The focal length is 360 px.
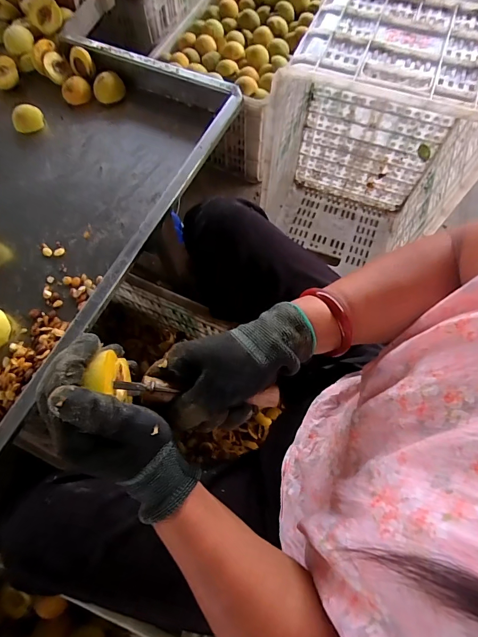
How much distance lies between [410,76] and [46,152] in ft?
2.02

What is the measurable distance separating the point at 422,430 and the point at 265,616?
0.566 ft

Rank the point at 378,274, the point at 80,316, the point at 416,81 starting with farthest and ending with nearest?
the point at 416,81, the point at 80,316, the point at 378,274

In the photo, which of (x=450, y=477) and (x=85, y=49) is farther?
(x=85, y=49)

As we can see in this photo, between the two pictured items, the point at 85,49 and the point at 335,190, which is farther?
the point at 335,190

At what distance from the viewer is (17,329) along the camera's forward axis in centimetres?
53.0

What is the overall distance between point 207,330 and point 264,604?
0.53 metres

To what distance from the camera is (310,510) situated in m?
0.36

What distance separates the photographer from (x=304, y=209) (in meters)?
1.06

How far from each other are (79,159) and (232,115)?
0.28 m

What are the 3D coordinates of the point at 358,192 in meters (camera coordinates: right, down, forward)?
(0.334, -0.352, 1.034)

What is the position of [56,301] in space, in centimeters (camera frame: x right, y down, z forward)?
(-27.6, -2.6, 53.7)

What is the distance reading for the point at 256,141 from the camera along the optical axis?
98.2cm

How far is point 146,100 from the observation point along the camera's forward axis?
2.228ft

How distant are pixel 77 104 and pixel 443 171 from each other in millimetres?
727

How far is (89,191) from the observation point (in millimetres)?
617

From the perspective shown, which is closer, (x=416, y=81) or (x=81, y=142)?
(x=416, y=81)

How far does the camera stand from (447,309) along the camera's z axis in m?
0.30

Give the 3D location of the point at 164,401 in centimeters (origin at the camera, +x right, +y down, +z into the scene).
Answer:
(-5.9, 6.5, 28.1)

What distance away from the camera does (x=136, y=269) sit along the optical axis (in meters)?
0.84

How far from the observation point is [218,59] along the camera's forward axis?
2.921 ft

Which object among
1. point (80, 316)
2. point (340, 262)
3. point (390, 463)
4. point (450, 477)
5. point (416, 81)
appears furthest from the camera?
point (340, 262)

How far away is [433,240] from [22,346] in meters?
0.53
